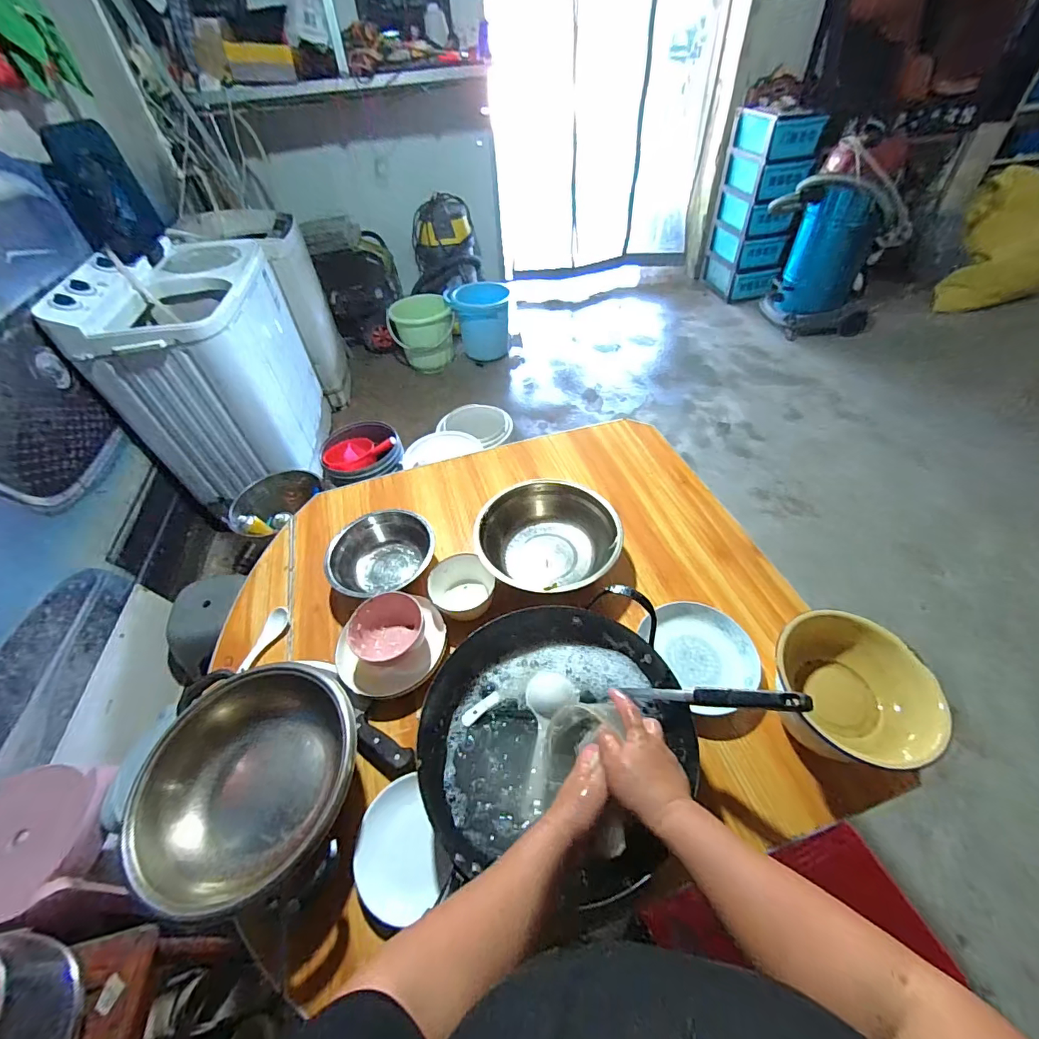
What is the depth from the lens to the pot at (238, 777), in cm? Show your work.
Edge pixels: (332, 678), (146, 908)
True size across the line of sight ~ 38.1 cm
Size in pixels = sqrt((332 - 146)**2 + (908 - 678)**2) = 296 px
Focal length ~ 460 px
Distance = focal length * true size / size in pixels = 460 * 38.1 / 296 = 59.2 cm
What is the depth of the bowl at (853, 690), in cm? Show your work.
Edge pixels: (781, 716), (952, 716)
True size across the line of sight ~ 22.2 cm
Size in pixels = 952 - 781 = 171 px
Distance = focal length * true size / size in pixels = 460 * 22.2 / 171 = 59.7 cm
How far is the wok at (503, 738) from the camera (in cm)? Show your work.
Edge pixels: (584, 608), (584, 909)
True size across the line of sight ~ 39.0 cm
Size in pixels = 909 - 608 = 301 px
Distance = focal length * true size / size in pixels = 460 * 39.0 / 301 = 59.6 cm
